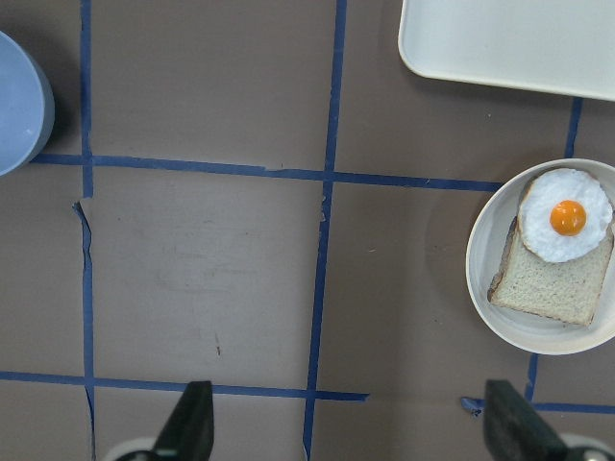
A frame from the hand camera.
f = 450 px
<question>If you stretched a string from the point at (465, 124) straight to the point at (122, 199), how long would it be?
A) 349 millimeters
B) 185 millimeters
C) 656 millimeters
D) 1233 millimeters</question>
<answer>A) 349 millimeters</answer>
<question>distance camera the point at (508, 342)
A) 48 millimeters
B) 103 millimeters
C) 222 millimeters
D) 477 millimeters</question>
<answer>D) 477 millimeters</answer>
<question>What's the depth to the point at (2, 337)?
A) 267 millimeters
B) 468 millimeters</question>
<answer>B) 468 millimeters</answer>
